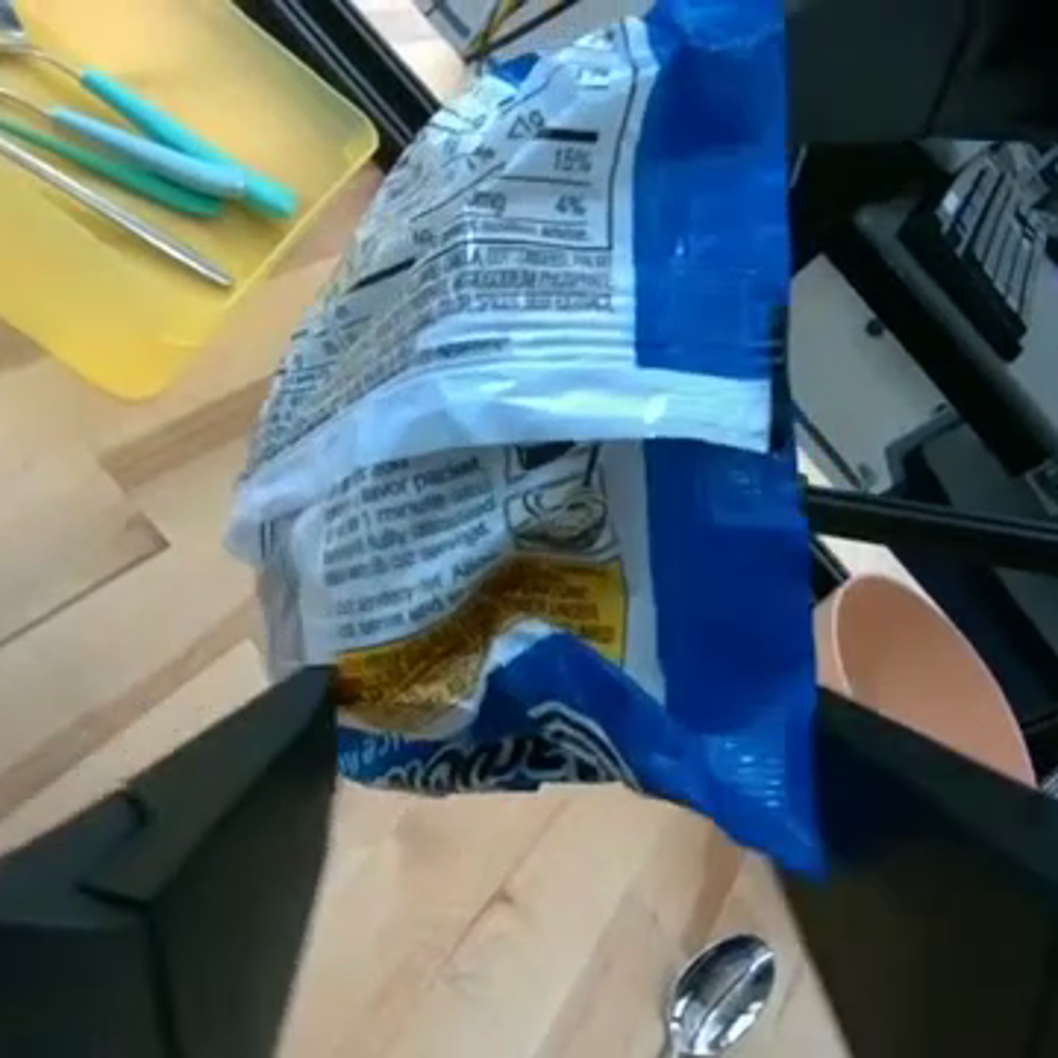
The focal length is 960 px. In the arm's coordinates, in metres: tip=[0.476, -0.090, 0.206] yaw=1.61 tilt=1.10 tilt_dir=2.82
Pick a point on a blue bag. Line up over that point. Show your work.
Blue bag: at (533, 504)
Going straight down, the gripper lands at: (551, 703)
Error right in the picture: about -0.019 m
Error up in the picture: about 0.008 m
Picture right, in the arm's axes = (cos(yaw), sin(yaw)) = (cos(1.61), sin(1.61)) = (-0.039, 0.999)
Picture up, in the arm's axes = (-sin(yaw), cos(yaw)) = (-0.999, -0.039)
Move = error right * picture right + error up * picture up = -0.019 * (-0.039, 0.999) + 0.008 * (-0.999, -0.039) = (-0.007, -0.019) m
Target = tip + move = (0.476, -0.090) + (-0.007, -0.019) = (0.469, -0.109) m
Length of the move = sqrt((-0.007)^2 + (-0.019)^2) = 0.02025 m
Lined up before the move (within 0.02 m)? 0.02025 >= 0.02, so no
